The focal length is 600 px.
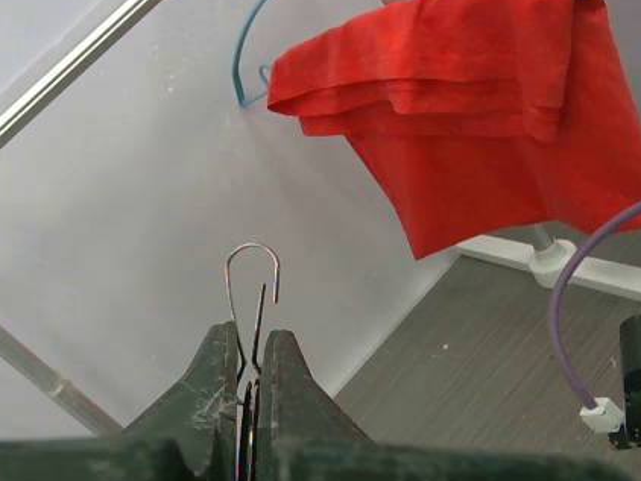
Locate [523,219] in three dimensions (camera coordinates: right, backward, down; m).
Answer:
(0.223, -0.688, -0.023)

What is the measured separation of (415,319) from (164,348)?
1.155ft

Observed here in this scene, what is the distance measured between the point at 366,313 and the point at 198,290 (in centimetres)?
25.7

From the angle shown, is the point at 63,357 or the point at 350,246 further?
the point at 350,246

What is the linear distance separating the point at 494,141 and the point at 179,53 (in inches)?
14.81

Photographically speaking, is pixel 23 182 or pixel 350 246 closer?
pixel 23 182

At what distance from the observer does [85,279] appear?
698 millimetres

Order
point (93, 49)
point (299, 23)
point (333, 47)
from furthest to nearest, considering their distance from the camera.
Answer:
point (299, 23) → point (333, 47) → point (93, 49)

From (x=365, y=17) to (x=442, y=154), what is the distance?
0.530ft

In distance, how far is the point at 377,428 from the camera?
0.745 meters

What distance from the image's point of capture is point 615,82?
1.714 feet

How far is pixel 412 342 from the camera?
0.824 metres

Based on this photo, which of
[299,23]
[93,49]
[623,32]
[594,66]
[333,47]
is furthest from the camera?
[623,32]

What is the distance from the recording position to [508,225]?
27.46 inches

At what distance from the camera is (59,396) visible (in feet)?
1.636

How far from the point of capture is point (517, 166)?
0.626 m

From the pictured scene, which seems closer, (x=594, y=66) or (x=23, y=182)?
(x=594, y=66)

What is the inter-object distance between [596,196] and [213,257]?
0.438m

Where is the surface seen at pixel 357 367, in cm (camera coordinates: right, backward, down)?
(5.2, -85.8, 18.4)

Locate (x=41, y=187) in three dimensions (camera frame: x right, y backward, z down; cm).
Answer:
(-32.3, -66.3, -6.2)

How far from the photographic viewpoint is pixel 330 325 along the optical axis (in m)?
0.855

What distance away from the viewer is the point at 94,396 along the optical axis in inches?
28.35

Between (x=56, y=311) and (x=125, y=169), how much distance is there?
19.2 cm
